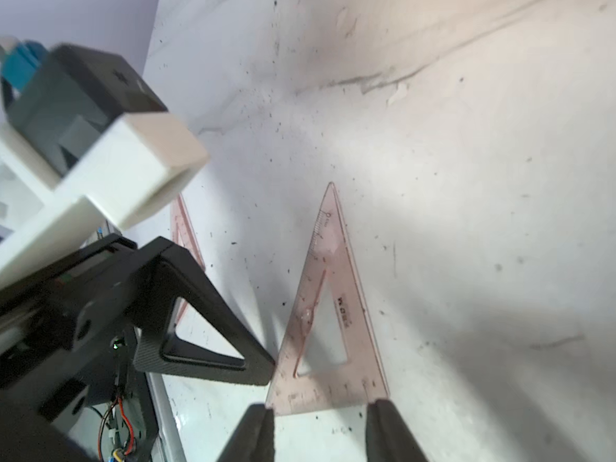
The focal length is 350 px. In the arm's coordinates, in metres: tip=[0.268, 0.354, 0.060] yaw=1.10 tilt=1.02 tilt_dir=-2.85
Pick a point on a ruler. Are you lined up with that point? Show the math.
Ruler: pixel (348, 385)
Spot straight below the gripper: (413, 392)
Error right in the picture ≈ -0.031 m
Error up in the picture ≈ -0.002 m
Picture right, in the arm's axes = (cos(yaw), sin(yaw)) = (cos(1.10), sin(1.10)) = (0.454, 0.891)
Picture up, in the arm's axes = (-sin(yaw), cos(yaw)) = (-0.891, 0.454)
Move = error right × picture right + error up × picture up = -0.031 × (0.454, 0.891) + (-0.002) × (-0.891, 0.454) = (-0.012, -0.029) m
Target = tip + move = (0.268, 0.354) + (-0.012, -0.029) = (0.256, 0.325) m
Distance to move = √((-0.012)² + (-0.029)²) = 0.031 m
Lined up (within 0.02 m)? 0.031 ≥ 0.02, so no
